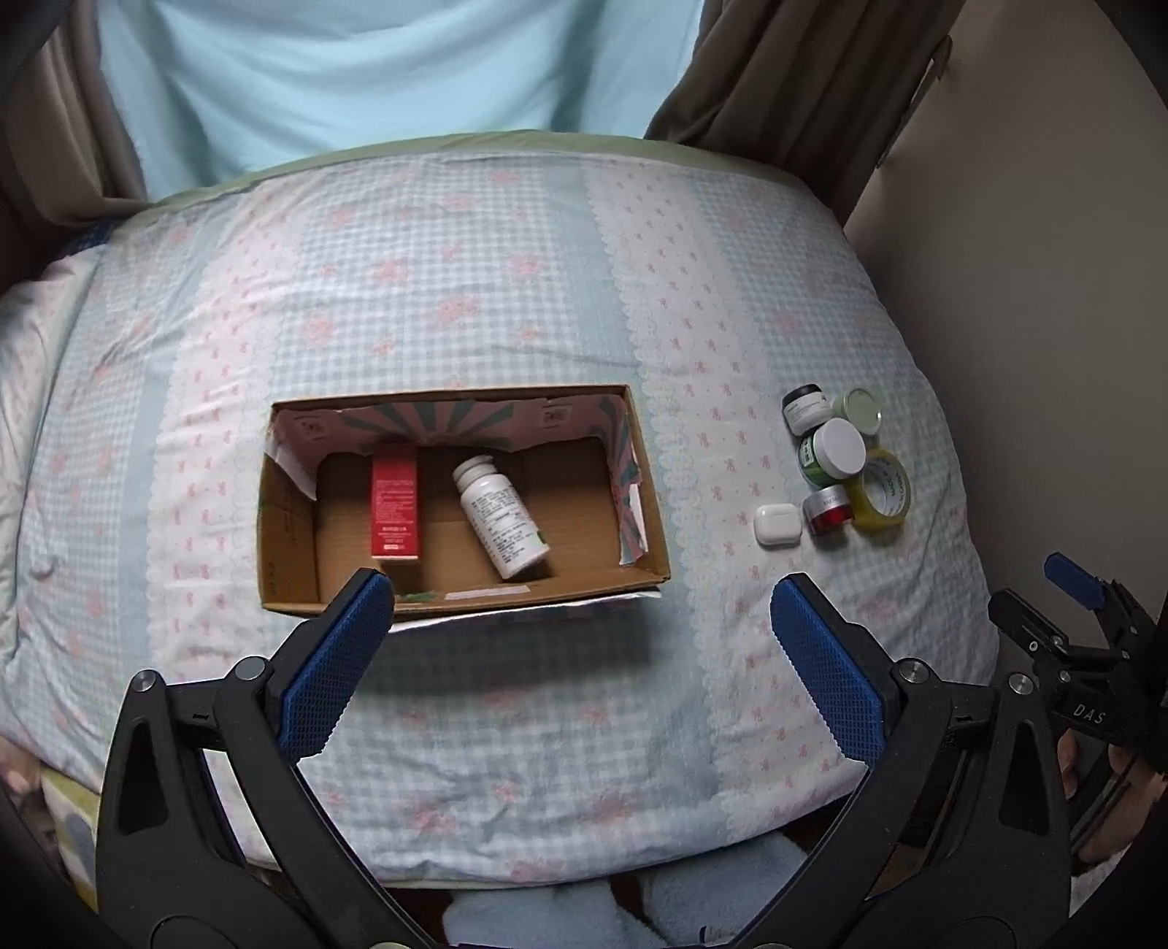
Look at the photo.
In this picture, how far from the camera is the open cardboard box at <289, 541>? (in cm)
~31.9 cm.

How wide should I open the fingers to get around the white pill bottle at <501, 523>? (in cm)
~4.8 cm.

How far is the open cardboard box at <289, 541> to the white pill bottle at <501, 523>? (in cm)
~19.0 cm.

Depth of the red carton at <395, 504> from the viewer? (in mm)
~364 mm.

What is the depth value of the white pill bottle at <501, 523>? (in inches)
~14.6 in.

